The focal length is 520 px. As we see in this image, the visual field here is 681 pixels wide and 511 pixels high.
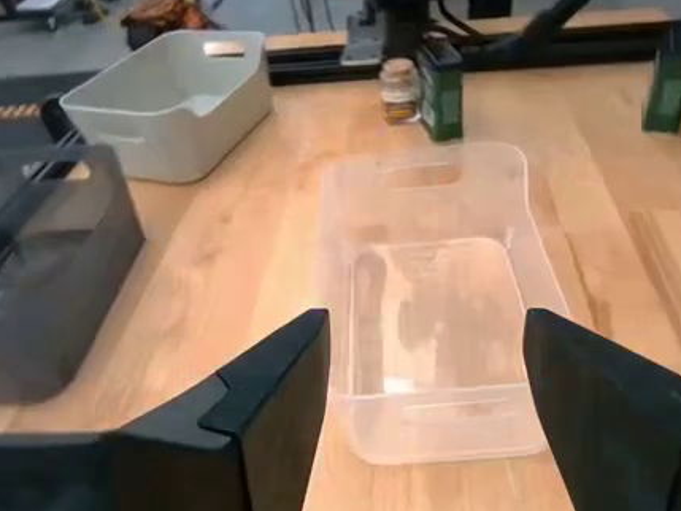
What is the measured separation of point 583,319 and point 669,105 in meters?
0.27

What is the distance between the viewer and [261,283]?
1.317ft

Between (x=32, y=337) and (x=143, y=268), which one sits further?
(x=143, y=268)

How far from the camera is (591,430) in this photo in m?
0.08

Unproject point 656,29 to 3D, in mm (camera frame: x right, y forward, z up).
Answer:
(396, 609, 284)

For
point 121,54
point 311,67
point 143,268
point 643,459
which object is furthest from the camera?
point 121,54

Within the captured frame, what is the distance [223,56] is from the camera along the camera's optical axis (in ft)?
2.05

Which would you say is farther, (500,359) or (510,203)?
(510,203)

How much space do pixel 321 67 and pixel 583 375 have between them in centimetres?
62.6

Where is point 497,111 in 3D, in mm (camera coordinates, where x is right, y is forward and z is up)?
(170, 544, 156)

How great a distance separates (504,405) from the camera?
9.40 inches

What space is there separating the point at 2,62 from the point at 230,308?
13.316ft

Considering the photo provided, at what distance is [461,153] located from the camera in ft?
1.15

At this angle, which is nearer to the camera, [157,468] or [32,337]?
[157,468]

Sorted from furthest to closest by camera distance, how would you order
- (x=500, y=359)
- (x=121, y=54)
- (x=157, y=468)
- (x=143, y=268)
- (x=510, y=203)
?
1. (x=121, y=54)
2. (x=143, y=268)
3. (x=510, y=203)
4. (x=500, y=359)
5. (x=157, y=468)

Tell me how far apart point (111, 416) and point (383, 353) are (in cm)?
17.5

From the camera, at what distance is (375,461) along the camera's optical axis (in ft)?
0.93

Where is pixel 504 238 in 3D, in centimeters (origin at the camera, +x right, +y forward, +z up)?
(12.8, 39.3, 1.3)

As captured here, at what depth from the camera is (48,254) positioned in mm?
466

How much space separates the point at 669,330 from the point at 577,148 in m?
0.22

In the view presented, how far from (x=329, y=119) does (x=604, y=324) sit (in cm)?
37.3

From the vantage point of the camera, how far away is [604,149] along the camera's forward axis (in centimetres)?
46.7

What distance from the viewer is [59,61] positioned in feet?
11.33
